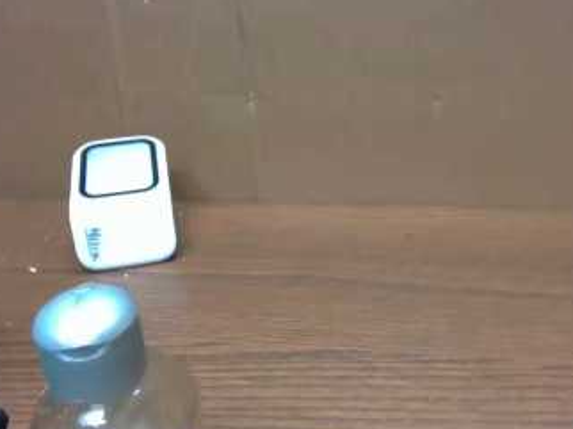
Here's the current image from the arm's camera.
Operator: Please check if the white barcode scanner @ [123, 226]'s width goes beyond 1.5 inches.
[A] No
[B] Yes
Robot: B
